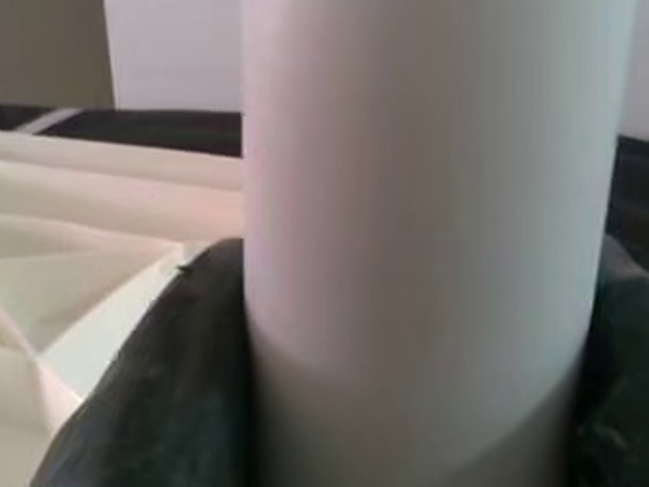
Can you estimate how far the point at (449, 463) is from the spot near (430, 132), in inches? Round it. 1 inch
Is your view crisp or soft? Soft and a bit blurry
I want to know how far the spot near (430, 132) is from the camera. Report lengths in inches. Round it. 2 inches
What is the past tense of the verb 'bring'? Brought
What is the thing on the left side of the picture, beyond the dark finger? It's a creased, cream-coloured sheet, perhaps paper or cloth.
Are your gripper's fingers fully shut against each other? No, they're held apart
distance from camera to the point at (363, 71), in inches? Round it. 2 inches
